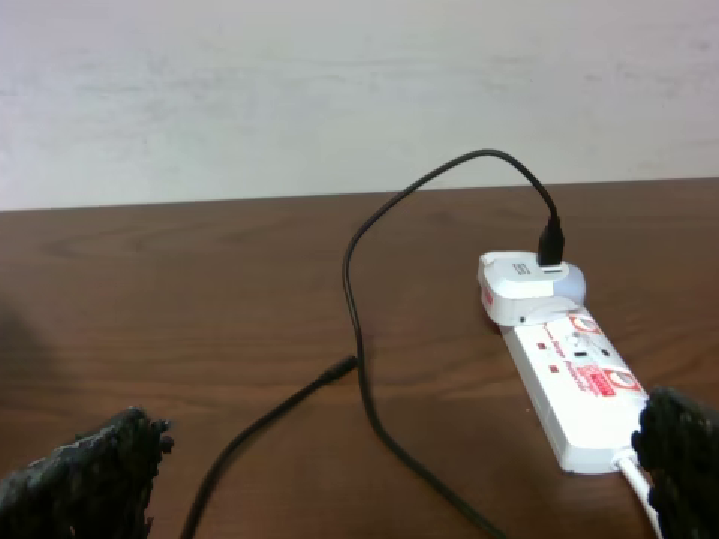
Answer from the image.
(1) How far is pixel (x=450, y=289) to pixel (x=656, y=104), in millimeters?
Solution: ~375 mm
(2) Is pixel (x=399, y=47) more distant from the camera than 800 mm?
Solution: no
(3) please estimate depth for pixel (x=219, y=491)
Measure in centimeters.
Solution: ~26.8 cm
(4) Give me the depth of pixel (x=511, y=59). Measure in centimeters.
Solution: ~53.3 cm
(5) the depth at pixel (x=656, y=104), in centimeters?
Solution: ~55.7 cm
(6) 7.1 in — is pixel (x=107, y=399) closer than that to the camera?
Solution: no
